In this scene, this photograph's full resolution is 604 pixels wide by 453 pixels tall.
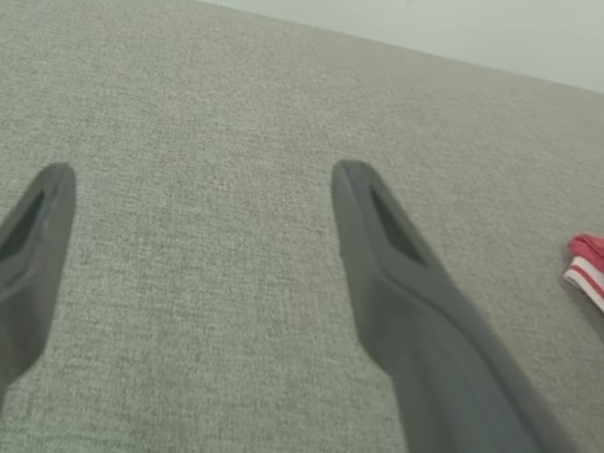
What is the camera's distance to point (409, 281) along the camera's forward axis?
0.278 ft

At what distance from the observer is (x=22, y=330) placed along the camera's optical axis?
80 mm

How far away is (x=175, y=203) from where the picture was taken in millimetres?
236

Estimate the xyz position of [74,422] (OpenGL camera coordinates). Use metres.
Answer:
(-0.062, -0.054, -0.169)

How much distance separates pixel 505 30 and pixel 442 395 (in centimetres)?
65.5

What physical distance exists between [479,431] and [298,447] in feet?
0.420

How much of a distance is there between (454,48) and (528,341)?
18.82 inches

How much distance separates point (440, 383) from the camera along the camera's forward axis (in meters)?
0.075

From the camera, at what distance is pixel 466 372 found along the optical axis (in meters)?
0.075

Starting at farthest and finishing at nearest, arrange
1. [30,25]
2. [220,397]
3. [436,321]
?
1. [30,25]
2. [220,397]
3. [436,321]

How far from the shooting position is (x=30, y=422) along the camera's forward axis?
0.164 m

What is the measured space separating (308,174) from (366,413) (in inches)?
4.37

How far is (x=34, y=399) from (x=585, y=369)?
0.637 feet

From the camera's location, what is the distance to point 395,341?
8.6 cm

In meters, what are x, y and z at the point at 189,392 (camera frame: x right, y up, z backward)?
(-0.034, -0.049, -0.187)

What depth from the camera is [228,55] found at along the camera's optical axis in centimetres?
34.9

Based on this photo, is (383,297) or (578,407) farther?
(578,407)

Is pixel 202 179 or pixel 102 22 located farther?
pixel 102 22

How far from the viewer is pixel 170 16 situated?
1.221 feet

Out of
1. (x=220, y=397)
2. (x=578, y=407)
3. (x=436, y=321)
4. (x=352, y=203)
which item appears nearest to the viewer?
(x=436, y=321)

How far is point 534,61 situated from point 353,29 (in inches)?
7.87

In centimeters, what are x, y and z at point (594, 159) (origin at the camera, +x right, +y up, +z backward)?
(16.8, 4.0, -39.2)
